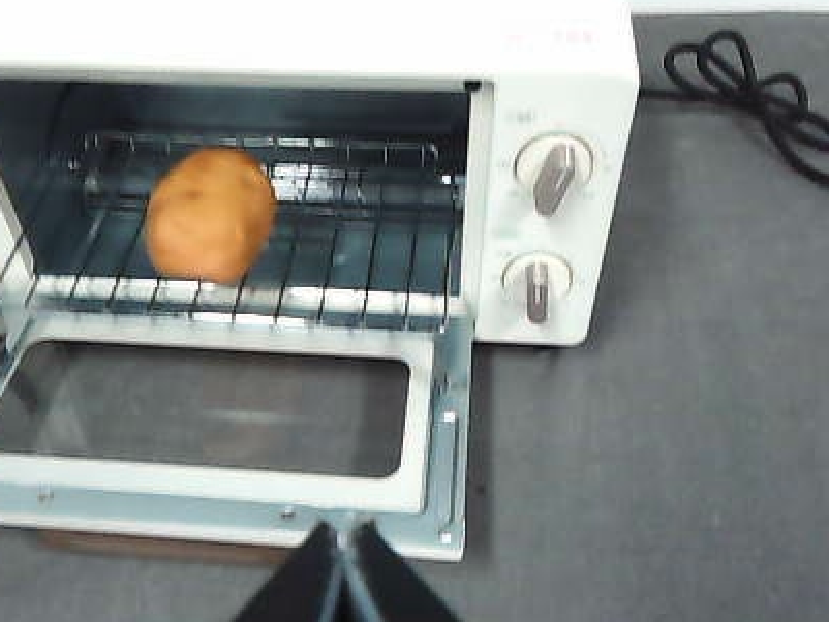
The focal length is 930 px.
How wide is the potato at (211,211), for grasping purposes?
Close to 2.7 inches.

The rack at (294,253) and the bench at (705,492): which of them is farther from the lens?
The rack lies farther out.

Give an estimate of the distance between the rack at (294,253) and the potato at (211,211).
Around 4.8 inches, point to point.

